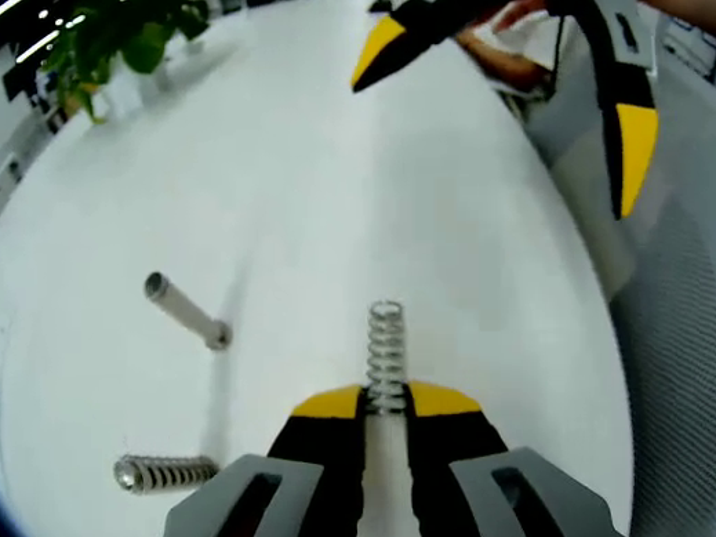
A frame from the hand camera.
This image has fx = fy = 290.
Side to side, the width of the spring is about 0.6 in.
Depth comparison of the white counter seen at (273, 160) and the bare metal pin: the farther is the white counter.
